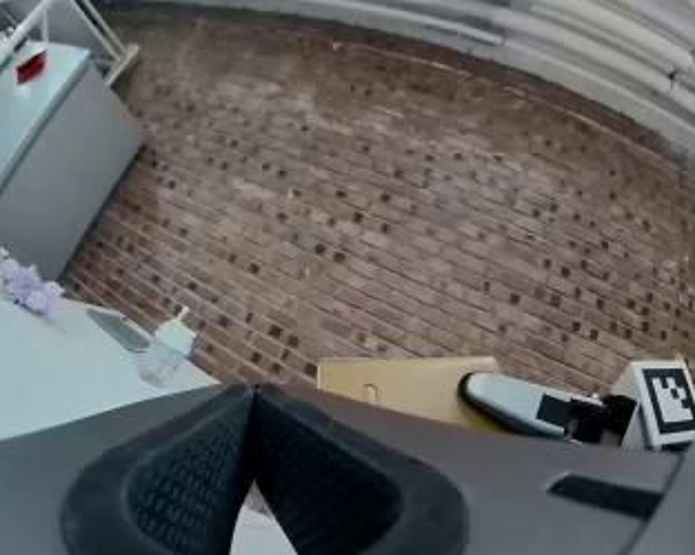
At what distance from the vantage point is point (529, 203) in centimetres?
140.5

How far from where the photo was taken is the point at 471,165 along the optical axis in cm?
142.9

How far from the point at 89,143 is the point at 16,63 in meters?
0.55

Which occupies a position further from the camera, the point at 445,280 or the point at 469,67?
the point at 469,67

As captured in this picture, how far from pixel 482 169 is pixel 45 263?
1.95m

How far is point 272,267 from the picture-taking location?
1312mm

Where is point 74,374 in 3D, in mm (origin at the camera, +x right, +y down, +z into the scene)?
(-499, 209, 503)

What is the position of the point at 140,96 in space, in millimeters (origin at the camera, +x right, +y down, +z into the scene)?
(-1125, -1016, 1464)

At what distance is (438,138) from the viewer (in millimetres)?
1451

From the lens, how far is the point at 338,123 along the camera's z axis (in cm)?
145.1

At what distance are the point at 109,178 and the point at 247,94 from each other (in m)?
0.81

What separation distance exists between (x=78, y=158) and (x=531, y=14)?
2181mm

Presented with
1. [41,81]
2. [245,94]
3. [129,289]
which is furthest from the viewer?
[245,94]

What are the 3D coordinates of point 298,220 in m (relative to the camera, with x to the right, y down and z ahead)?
(-0.194, -0.230, 1.354)

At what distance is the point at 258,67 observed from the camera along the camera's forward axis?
59.48 inches

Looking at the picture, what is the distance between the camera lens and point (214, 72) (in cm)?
150.1

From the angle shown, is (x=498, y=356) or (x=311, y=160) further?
(x=311, y=160)

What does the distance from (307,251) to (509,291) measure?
799 mm

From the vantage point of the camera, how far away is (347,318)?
4.220ft

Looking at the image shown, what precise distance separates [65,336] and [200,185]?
0.96 meters

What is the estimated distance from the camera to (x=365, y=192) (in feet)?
4.55

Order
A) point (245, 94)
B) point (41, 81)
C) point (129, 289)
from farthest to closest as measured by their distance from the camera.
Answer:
point (245, 94) > point (129, 289) > point (41, 81)

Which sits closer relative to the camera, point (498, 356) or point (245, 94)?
point (498, 356)
